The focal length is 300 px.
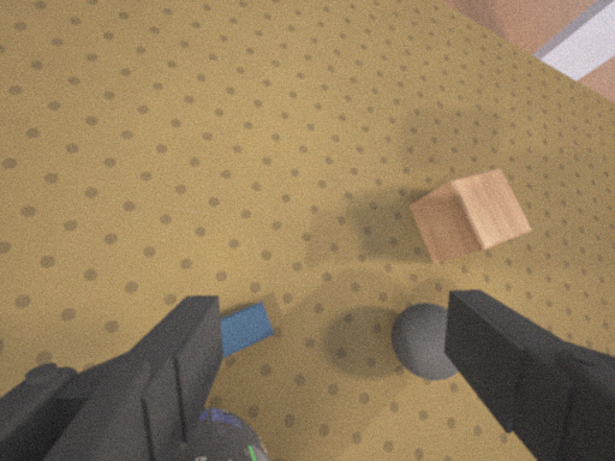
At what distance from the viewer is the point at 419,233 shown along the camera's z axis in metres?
0.23

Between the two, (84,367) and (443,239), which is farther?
(443,239)

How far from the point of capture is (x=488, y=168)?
0.27 metres

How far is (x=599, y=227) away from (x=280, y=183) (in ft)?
1.02

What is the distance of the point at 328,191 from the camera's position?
0.699ft

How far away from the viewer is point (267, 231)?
19.2 centimetres

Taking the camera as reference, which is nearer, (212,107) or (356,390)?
(356,390)

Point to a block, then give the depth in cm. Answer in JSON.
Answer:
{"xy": [245, 328], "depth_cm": 16.1}

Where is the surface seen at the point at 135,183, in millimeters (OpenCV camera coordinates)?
(-100, -28, 177)

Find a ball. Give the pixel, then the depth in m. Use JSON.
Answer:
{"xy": [423, 341], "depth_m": 0.161}

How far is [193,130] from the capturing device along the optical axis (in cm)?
19.7

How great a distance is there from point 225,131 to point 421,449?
0.23 m

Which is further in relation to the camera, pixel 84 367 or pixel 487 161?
pixel 487 161

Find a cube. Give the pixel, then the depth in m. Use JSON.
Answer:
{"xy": [469, 215], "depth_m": 0.184}

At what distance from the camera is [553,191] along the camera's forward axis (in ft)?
0.94

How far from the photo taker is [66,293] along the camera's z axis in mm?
152

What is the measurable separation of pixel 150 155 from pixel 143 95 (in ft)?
0.14

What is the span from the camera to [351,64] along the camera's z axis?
0.26 meters

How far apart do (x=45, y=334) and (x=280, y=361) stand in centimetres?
11.6

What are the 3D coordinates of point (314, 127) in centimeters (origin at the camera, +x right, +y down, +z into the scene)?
(0.5, -7.6, 22.5)
